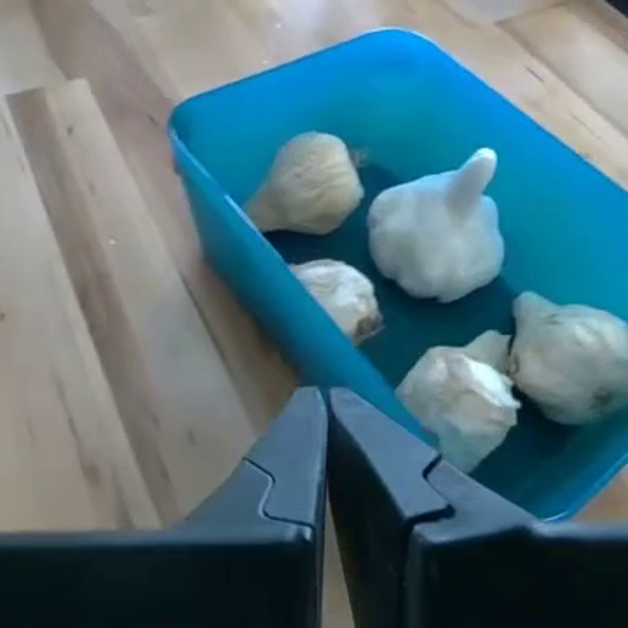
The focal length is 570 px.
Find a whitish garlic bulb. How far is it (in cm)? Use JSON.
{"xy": [580, 365], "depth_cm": 19.3}
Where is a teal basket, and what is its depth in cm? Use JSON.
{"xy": [379, 89], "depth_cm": 25.9}
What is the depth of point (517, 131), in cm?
21.9
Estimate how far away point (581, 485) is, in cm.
15.3
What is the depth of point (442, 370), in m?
0.189
